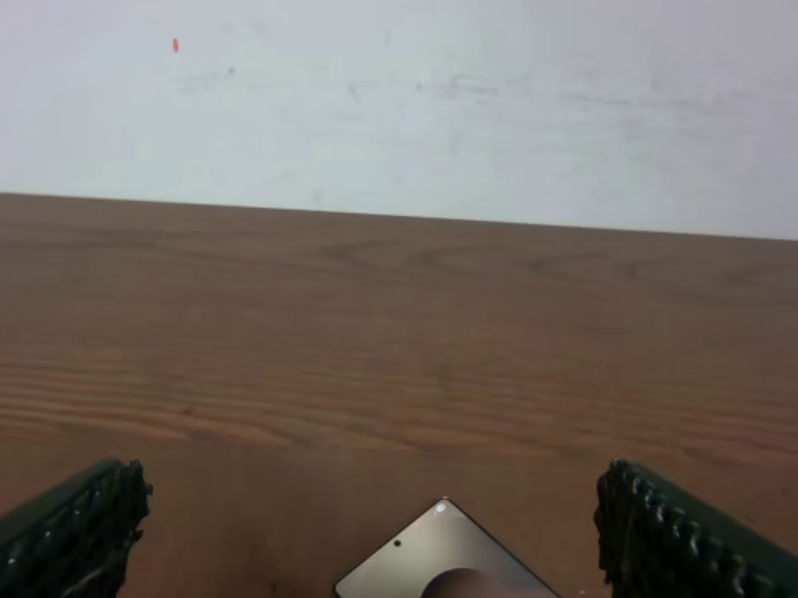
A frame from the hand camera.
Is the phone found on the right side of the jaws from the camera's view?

yep

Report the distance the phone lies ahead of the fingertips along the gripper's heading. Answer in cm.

Projected onto the approach axis, the distance from the fingertips to the phone comes to 10.9 cm.

